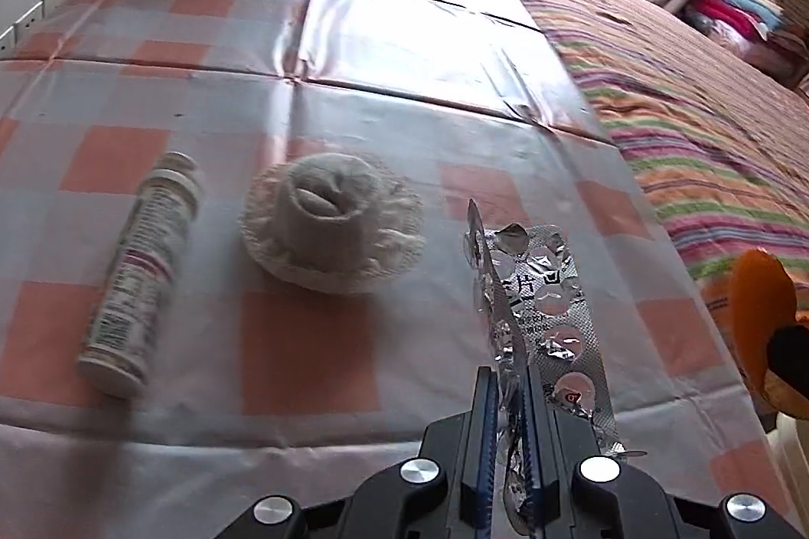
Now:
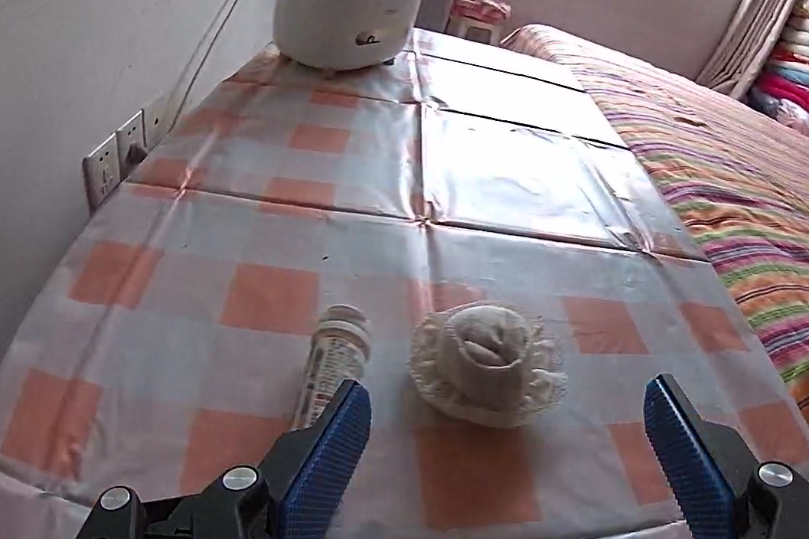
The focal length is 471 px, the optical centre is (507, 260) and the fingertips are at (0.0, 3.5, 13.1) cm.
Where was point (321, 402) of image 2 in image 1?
[131, 259]
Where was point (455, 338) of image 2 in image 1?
[288, 185]
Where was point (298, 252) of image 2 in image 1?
[152, 111]
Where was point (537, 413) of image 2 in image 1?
[384, 279]
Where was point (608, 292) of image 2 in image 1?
[492, 161]
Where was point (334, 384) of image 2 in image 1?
[150, 240]
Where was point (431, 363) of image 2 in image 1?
[266, 219]
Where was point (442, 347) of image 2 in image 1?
[277, 200]
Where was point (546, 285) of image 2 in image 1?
[420, 147]
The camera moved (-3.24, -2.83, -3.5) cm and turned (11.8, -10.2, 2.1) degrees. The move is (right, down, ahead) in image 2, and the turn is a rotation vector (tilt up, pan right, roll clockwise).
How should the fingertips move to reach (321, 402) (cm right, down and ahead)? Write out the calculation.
Same point in image 1: (131, 259)
Lens distortion: too large to triangulate
Depth by eye ≈ 18.6 cm
Right of the camera ≈ -8.1 cm
Down from the camera ≈ 6.2 cm
From the fingertips = (right, down, depth) - fingertips = (-8.1, 6.2, 18.6) - (0.0, 3.5, 13.1) = (-8.1, 2.7, 5.5) cm
Would the fingertips close on that exact spot? no
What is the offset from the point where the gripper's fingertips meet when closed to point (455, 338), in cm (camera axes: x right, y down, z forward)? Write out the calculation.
Same point in image 1: (288, 185)
Lens distortion: too large to triangulate
Depth by eye ≈ 23.1 cm
Right of the camera = (x - centre x) * depth / focal length = (455 - 507) * 23.1 / 471 = -2.6 cm
Down from the camera = (y - centre y) * depth / focal length = (338 - 260) * 23.1 / 471 = 3.8 cm
From the fingertips = (right, down, depth) - fingertips = (-2.6, 3.8, 23.1) - (0.0, 3.5, 13.1) = (-2.6, 0.3, 10.0) cm
Would the fingertips close on that exact spot? no
